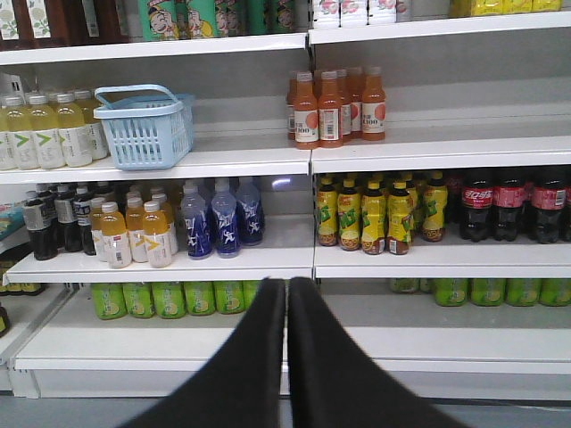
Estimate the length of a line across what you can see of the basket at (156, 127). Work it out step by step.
Actual size ≈ 24.4 cm
Opposite edges: (103, 127), (192, 127)
Size in pixels = 192 - 103 = 89 px
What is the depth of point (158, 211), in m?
1.201
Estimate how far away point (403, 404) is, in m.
0.063
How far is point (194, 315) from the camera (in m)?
1.438
